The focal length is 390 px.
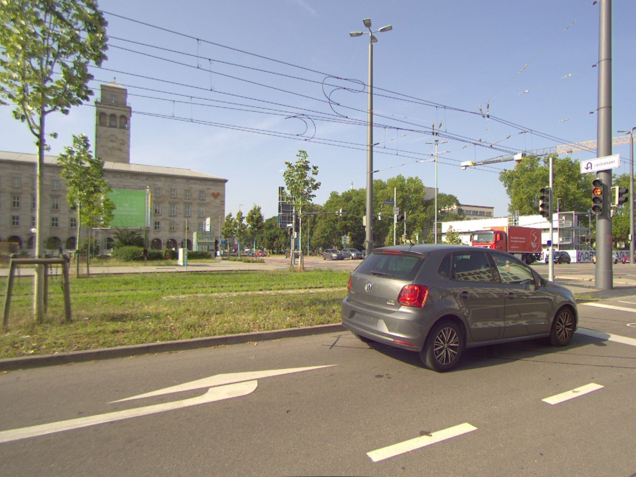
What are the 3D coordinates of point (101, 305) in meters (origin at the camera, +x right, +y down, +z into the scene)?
(-4.20, 1.25, 7.73)

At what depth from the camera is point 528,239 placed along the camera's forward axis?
131ft

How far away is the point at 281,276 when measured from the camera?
15.2 metres

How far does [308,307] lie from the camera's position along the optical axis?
7.43 metres

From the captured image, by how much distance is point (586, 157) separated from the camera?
42.9 feet

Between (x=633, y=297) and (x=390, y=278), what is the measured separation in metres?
9.66

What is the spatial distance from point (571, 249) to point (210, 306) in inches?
2902

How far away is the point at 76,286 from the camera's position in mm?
11031

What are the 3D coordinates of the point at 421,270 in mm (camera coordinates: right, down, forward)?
(1208, 359, 4541)

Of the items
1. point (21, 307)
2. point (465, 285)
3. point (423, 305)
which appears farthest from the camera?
point (21, 307)

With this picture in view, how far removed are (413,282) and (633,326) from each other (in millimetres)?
5382

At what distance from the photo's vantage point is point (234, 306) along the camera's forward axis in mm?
7626

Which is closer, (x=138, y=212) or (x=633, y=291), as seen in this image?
(x=633, y=291)

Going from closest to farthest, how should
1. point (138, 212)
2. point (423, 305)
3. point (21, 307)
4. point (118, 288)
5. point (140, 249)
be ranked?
point (423, 305) → point (21, 307) → point (118, 288) → point (140, 249) → point (138, 212)

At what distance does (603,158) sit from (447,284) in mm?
11637

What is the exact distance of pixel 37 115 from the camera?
242 inches

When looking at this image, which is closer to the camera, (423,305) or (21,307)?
(423,305)

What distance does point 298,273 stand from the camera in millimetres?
16354

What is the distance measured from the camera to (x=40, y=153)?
6.14 metres

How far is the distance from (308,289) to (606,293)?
339 inches

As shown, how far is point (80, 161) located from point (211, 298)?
11130 millimetres

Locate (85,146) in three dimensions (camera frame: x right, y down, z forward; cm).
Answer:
(-933, -353, 1604)

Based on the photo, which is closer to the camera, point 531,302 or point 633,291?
point 531,302
